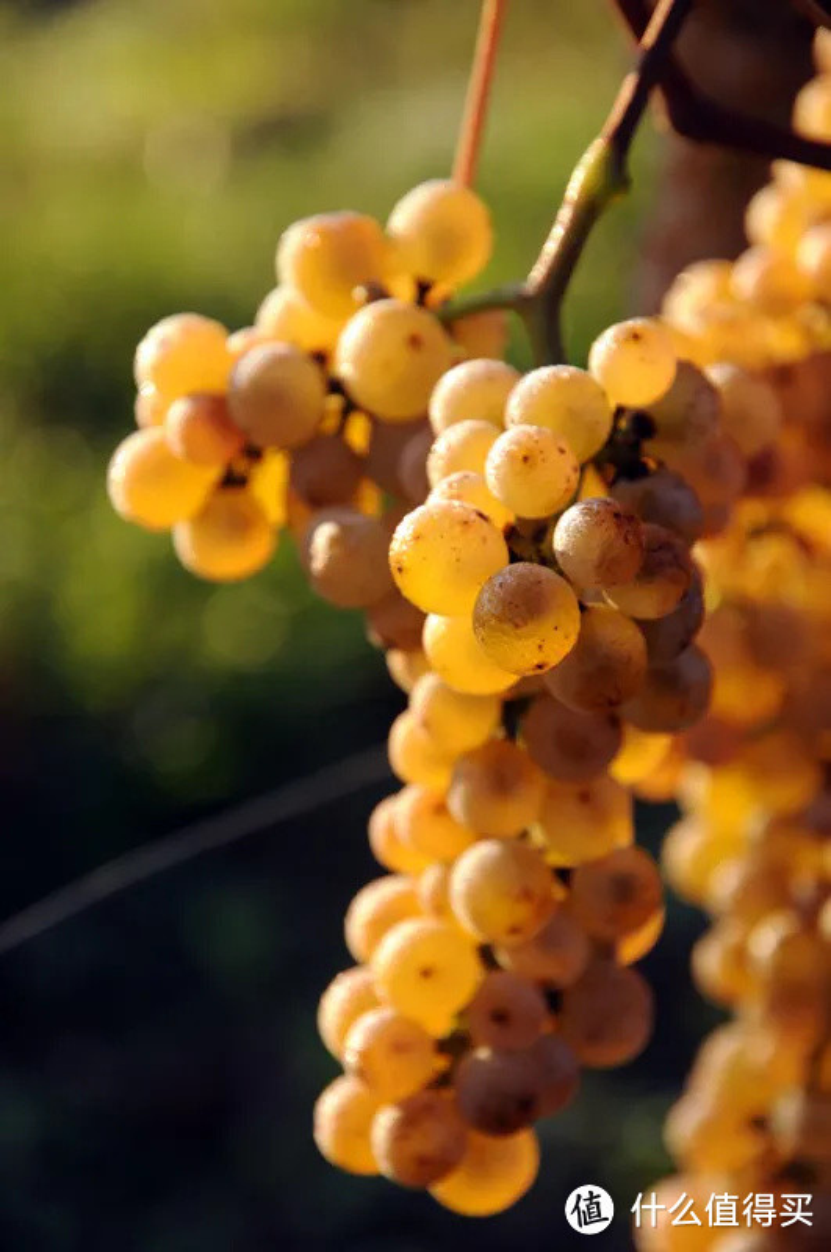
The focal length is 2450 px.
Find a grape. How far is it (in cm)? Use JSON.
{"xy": [392, 359], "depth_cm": 28.5}
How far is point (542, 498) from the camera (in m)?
0.254
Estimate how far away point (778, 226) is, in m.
0.346
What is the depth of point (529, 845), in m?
0.290
